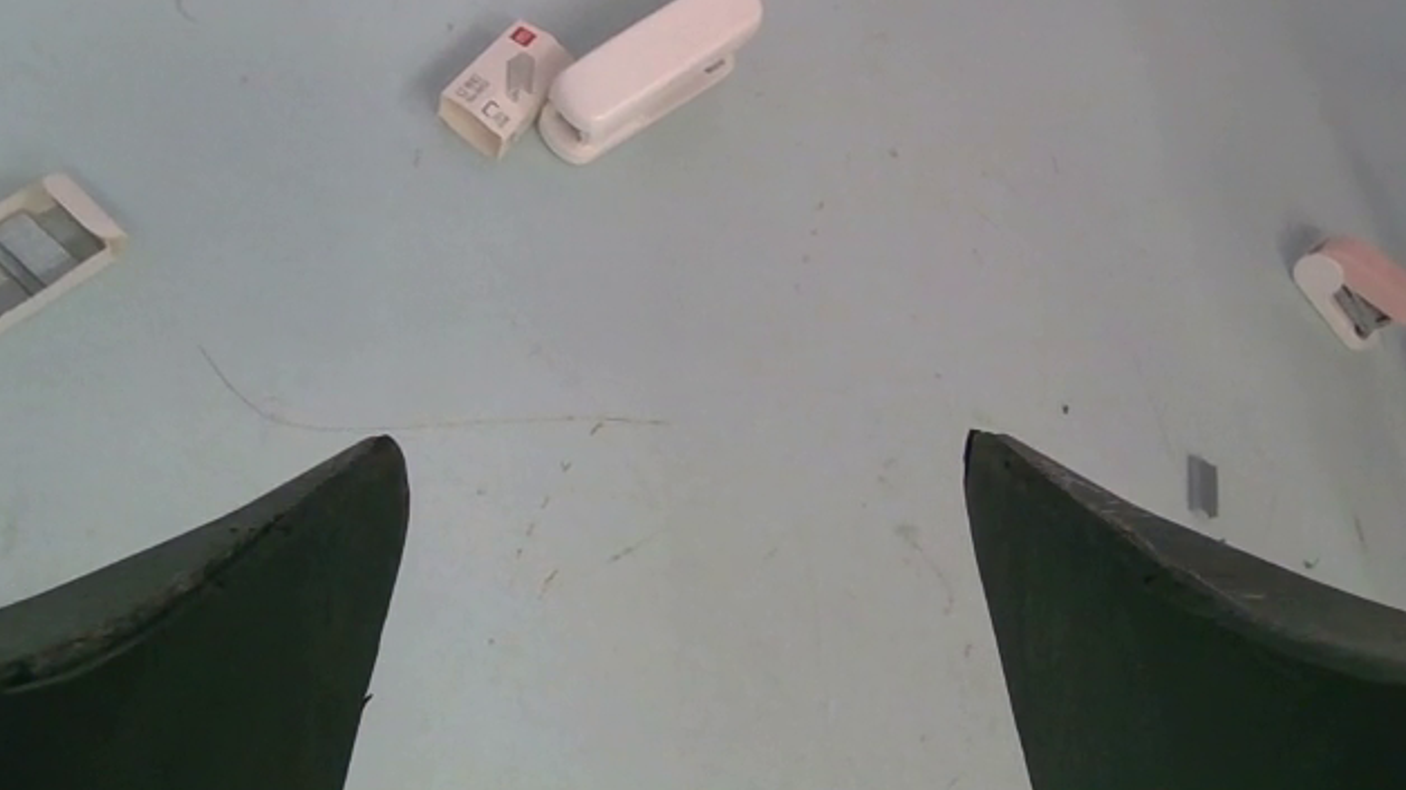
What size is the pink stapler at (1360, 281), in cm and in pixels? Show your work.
True size ≈ 5.8 cm
Endpoints: (1330, 240), (1393, 324)
Apparent size = √((1393 − 1330)² + (324 − 240)²) = 105 px
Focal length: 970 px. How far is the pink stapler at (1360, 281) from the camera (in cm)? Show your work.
Distance from the camera = focal length × true size / apparent size = 970 × 5.8 / 105 = 53.6 cm
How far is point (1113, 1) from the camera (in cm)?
59.1
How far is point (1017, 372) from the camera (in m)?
0.453
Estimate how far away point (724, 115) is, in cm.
44.3
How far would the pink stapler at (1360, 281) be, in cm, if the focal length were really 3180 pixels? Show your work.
Distance from the camera = focal length × true size / apparent size = 3180 × 5.8 / 105 = 175.7 cm
